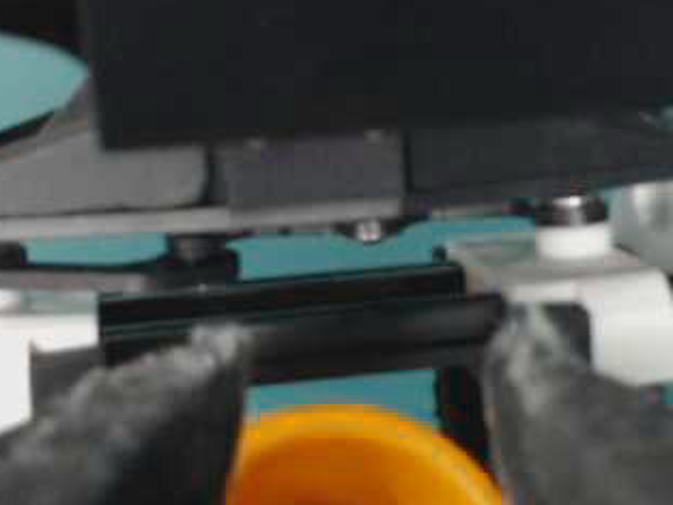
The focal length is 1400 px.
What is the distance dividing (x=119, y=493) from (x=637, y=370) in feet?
0.40

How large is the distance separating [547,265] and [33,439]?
12.5cm

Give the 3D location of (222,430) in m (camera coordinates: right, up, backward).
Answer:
(-0.012, -0.019, -0.146)

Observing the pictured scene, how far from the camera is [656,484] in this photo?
0.340ft

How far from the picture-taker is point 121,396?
0.430ft

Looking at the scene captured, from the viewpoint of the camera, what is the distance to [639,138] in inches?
8.20

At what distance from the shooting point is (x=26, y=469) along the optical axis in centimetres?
10.9

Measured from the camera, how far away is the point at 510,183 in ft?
0.66

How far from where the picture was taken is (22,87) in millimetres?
389

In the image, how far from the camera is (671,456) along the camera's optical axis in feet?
0.36

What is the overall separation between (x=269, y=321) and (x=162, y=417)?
0.09m

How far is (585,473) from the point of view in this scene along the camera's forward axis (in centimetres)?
11.7

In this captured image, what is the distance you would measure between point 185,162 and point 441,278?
2.20 inches

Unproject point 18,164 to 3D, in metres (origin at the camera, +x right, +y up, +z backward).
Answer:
(-0.043, 0.012, -0.192)

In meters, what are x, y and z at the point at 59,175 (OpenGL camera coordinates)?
(-0.038, 0.010, -0.192)

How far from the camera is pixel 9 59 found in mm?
392

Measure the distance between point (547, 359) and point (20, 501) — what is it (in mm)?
62
